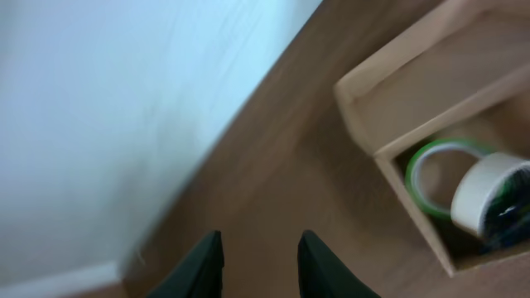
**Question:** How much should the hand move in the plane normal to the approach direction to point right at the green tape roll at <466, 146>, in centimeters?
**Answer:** Right by 22.2 cm, down by 5.4 cm.

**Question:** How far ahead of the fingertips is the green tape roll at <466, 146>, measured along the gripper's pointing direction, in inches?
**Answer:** 7.7 in.

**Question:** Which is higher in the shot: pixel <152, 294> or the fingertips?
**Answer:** The fingertips.

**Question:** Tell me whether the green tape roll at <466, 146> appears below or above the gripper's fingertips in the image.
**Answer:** Above.

